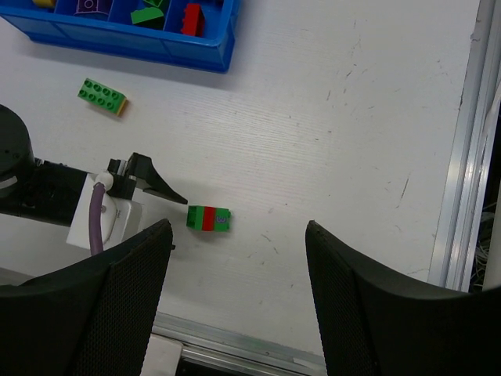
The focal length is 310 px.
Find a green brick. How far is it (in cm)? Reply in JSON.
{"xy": [98, 94], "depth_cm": 45.3}
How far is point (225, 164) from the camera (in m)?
0.459
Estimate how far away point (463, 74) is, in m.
0.444
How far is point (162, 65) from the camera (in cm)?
48.1
